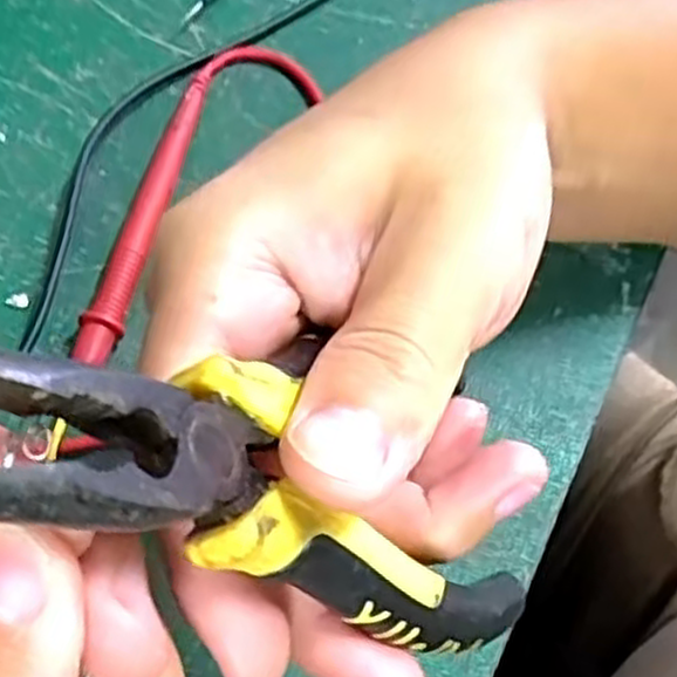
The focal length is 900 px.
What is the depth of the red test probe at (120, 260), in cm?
29.4
